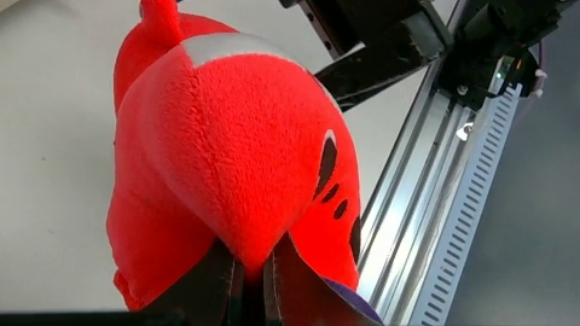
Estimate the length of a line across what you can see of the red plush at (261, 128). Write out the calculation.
Real size ≈ 6.9 cm
Edge pixels: (116, 128), (346, 128)
Size in pixels = 346 − 116 = 230 px
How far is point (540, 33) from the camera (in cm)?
53.1
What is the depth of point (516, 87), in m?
0.641
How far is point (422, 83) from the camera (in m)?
0.609
